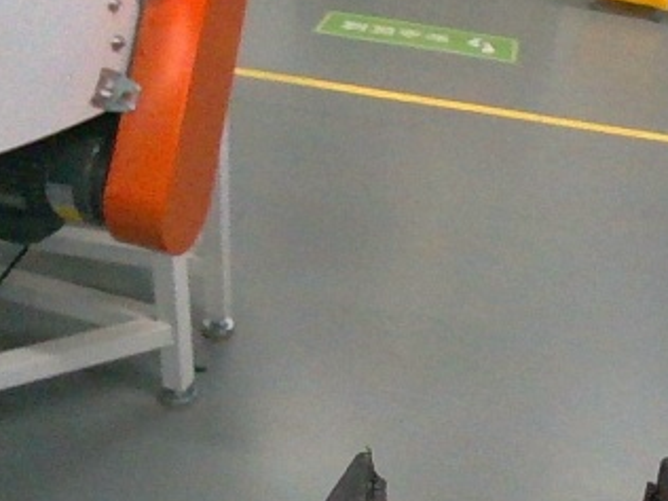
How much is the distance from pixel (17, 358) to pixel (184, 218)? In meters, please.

0.394

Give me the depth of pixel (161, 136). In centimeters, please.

112.0

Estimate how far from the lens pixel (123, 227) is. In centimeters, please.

114.4

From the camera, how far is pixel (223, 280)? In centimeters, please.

165.8

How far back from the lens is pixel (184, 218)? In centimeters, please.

118.8

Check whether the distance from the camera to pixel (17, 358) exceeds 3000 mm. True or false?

false

